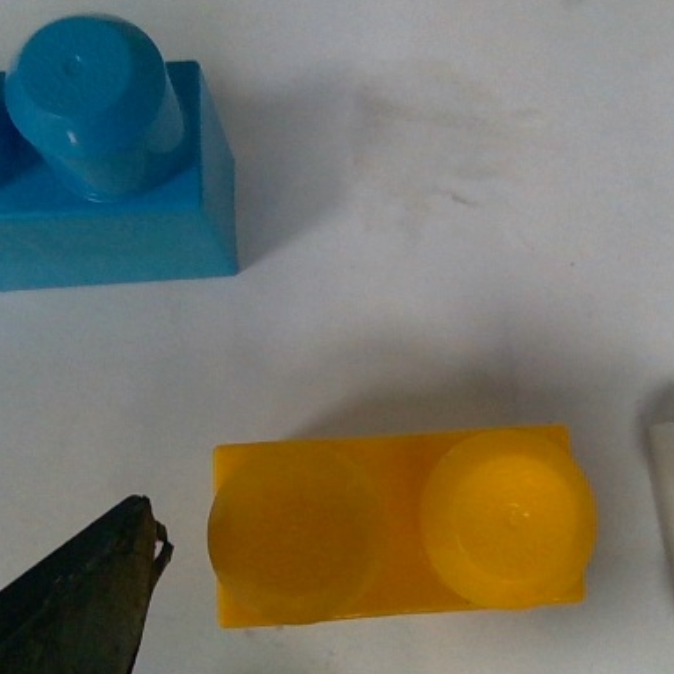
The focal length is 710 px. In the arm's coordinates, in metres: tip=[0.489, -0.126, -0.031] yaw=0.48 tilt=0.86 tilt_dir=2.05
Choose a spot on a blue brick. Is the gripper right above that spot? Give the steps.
Blue brick: pixel (6, 175)
Spot straight below the gripper: (444, 522)
Error right in the image ≈ -0.078 m
Error up in the image ≈ 0.061 m
Image right, in the arm's axes = (cos(yaw), sin(yaw)) = (cos(0.48), sin(0.48)) = (0.887, 0.462)
Image up, in the arm's axes = (-sin(yaw), cos(yaw)) = (-0.462, 0.887)
Move = error right × image right + error up × image up = -0.078 × (0.887, 0.462) + 0.061 × (-0.462, 0.887) = (-0.097, 0.018) m
Target = tip + move = (0.489, -0.126) + (-0.097, 0.018) = (0.392, -0.108) m
Distance to move = √((-0.097)² + 0.018²) = 0.099 m
Lined up (within 0.02 m)? 0.099 ≥ 0.02, so no
